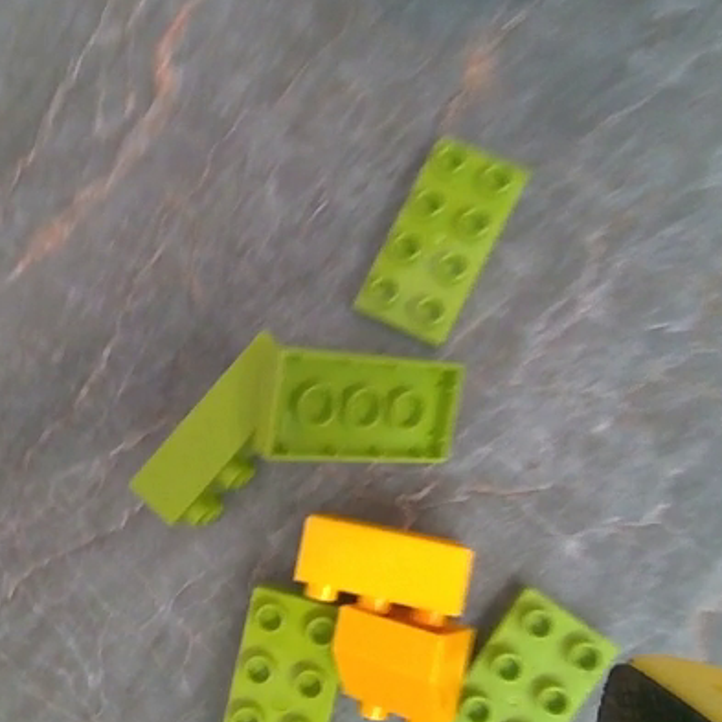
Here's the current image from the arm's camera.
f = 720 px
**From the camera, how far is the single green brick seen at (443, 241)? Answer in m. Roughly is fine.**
0.23m

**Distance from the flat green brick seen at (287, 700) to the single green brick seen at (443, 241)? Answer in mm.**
154mm

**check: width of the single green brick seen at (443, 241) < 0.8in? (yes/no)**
No

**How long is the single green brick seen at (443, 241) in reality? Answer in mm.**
65mm

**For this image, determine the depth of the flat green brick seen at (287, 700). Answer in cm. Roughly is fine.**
22cm

